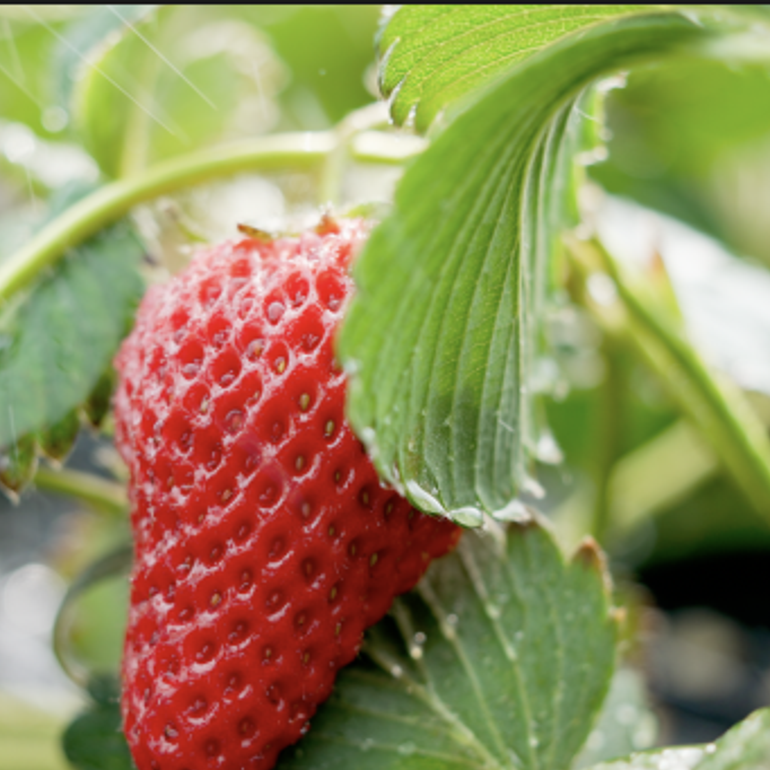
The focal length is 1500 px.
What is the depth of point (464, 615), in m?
0.132
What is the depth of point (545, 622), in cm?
13.3
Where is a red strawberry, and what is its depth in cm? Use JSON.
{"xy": [247, 511], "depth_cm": 11.9}
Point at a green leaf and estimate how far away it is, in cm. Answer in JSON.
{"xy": [470, 281], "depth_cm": 11.0}
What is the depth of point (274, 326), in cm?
12.0
